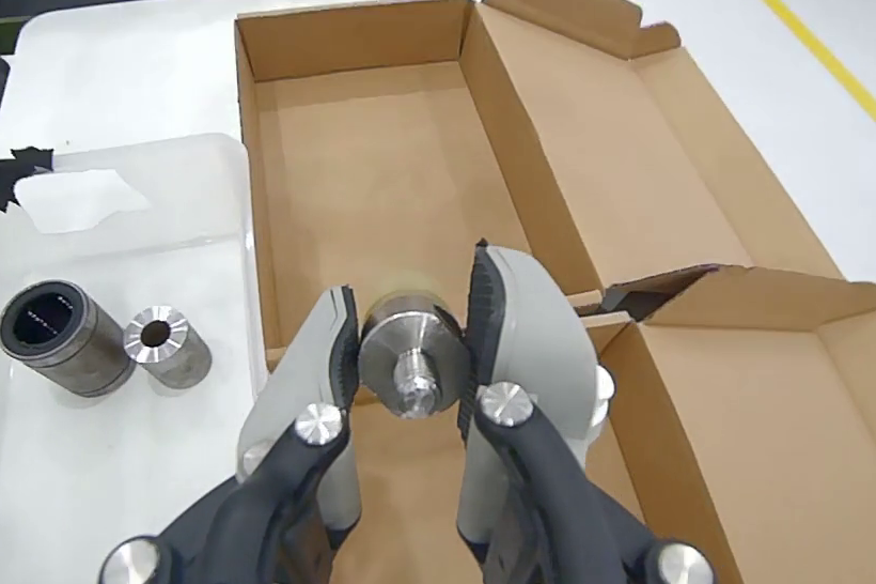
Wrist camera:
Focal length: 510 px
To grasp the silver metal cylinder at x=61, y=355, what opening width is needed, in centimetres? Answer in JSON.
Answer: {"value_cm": 5.2}
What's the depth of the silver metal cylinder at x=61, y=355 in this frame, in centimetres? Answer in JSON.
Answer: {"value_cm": 28.5}
